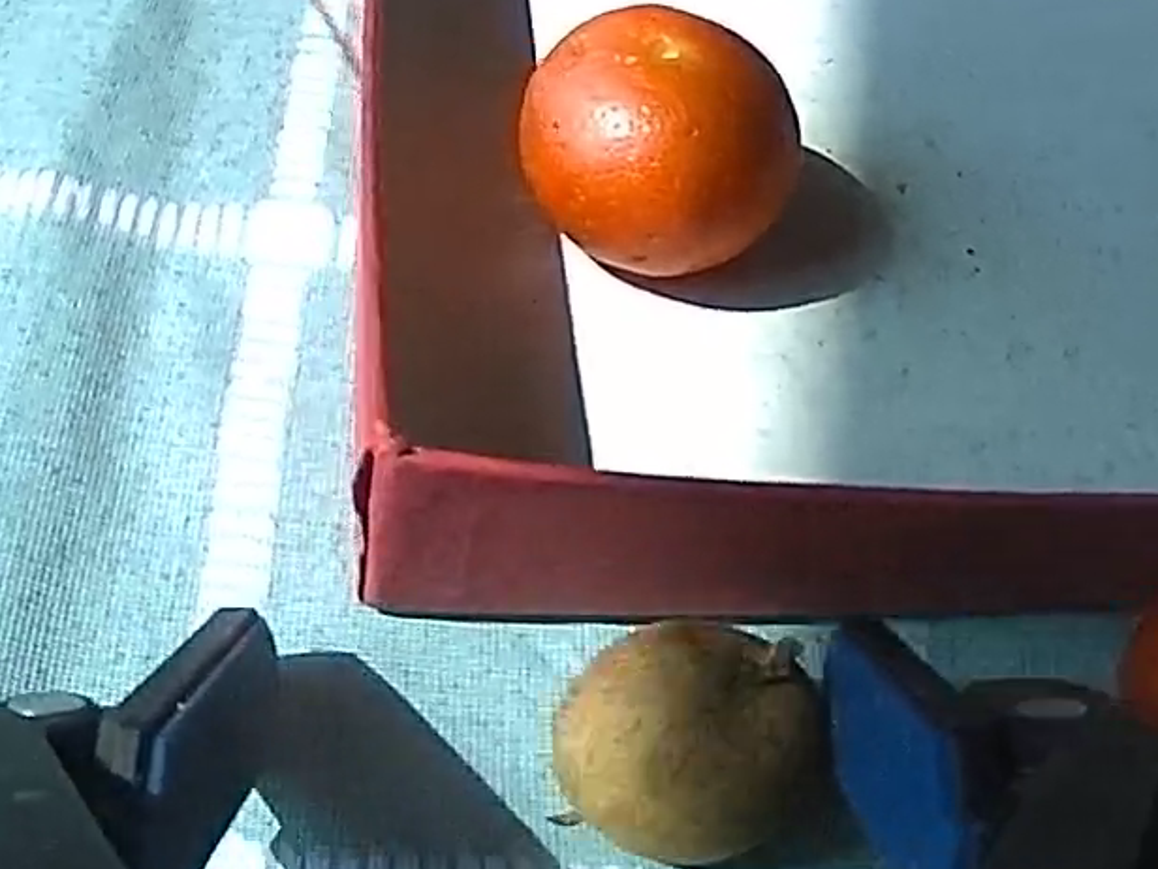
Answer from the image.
If a sensor reports each object's distance from the lens in meters, which reading would be higher, the brown fruit at 687,736 or the orange at 655,132? -> The orange.
A graduated filter darkens the photo progressively toward its top edge. Which of the orange at 655,132 or the brown fruit at 687,736 gets darkened more? -> The orange.
Does the right side of the frame lie nearer to the red-edged box at 1093,311 than the left side does? -> Yes.
Suppose the image is mirrored across its vertical midline. Is the red-edged box at 1093,311 then right or left of centre? -> Left.
